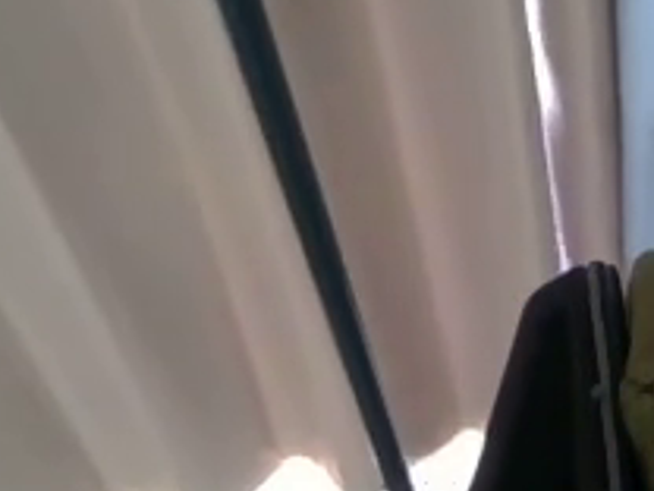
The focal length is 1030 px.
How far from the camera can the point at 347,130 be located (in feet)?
2.871

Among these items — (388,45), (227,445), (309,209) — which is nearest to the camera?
(309,209)

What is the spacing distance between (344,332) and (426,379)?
14.29 inches

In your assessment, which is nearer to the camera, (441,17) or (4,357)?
(441,17)

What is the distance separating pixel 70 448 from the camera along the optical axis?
1.145 m

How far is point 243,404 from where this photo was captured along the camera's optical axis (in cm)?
111.1

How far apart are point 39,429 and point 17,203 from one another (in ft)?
1.032

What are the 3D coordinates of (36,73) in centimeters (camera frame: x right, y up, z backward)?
(-20.8, 12.3, -83.1)

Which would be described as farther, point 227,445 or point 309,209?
point 227,445

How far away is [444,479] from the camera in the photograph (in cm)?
115.4

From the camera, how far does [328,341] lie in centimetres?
98.4

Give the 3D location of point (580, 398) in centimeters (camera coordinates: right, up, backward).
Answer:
(2.5, -1.5, -10.0)

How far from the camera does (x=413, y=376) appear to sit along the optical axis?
1.058 metres

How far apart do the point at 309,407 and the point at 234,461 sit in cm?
12.0

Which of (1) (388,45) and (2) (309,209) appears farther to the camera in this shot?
(1) (388,45)

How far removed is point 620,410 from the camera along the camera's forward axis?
9.8 centimetres

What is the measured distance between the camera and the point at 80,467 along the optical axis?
1.163 meters

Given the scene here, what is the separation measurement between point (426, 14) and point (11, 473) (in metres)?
0.682

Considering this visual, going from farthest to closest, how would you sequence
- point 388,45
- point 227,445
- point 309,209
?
1. point 227,445
2. point 388,45
3. point 309,209

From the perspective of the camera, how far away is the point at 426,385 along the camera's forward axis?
3.526 ft

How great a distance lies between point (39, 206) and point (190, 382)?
253 mm

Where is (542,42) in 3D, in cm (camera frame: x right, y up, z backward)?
(16.3, 15.4, -78.2)

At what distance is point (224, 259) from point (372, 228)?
14.2 centimetres
